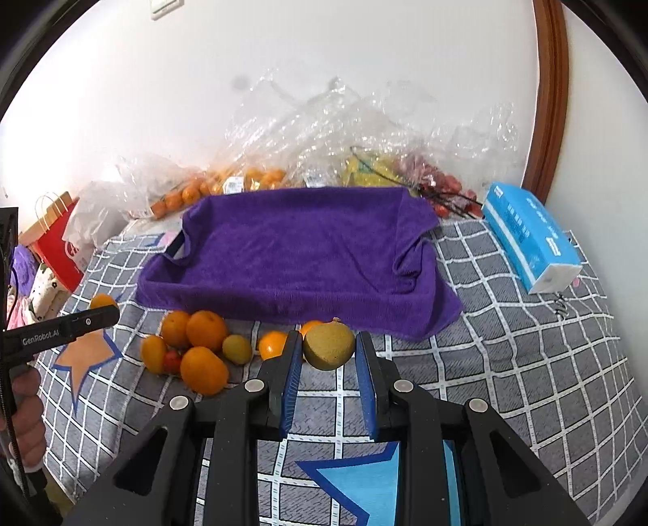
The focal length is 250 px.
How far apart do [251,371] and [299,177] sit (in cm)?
30.8

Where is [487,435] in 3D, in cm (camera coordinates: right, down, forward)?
(4.4, 4.4, 4.8)

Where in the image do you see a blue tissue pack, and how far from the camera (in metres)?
(527, 235), 0.220 metres

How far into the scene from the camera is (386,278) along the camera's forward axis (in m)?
0.262

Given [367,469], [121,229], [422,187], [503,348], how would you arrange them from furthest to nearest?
[121,229] → [422,187] → [503,348] → [367,469]

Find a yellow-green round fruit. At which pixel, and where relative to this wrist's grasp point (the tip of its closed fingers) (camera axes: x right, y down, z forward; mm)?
(329, 345), offset (-1, -4, -16)

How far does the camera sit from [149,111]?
374 mm

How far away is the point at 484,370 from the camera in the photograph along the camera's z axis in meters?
0.170

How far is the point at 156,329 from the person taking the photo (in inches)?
9.50

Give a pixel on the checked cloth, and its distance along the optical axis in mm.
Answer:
(527, 348), 176 mm

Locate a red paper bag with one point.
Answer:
(57, 243)

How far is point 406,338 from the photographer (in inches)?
8.34

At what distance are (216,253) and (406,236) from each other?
25.1 cm

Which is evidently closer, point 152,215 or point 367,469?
point 367,469

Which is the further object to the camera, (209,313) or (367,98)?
(367,98)

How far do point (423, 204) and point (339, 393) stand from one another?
25.8 cm

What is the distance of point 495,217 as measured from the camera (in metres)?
0.283

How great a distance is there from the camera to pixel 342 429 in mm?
165

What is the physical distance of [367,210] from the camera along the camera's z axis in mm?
350

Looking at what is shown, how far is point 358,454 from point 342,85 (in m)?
0.523

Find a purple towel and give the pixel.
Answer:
[300,255]

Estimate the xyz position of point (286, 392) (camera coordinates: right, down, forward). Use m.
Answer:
(-0.014, 0.038, 0.074)
